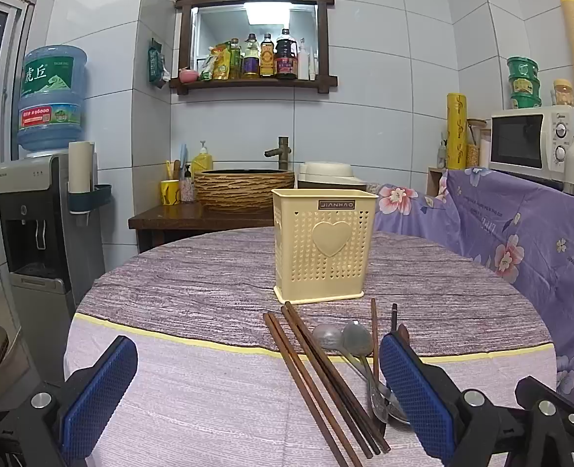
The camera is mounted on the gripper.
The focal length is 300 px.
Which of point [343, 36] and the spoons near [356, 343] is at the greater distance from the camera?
Point [343, 36], by depth.
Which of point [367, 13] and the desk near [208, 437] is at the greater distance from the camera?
Point [367, 13], by depth.
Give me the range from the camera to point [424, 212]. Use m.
Around 0.954 m.
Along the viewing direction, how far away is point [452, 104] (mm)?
1128 mm, roughly.
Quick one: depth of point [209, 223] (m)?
I'd say 0.973 m.
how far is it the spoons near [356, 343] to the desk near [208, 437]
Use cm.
I get 19.0 cm.
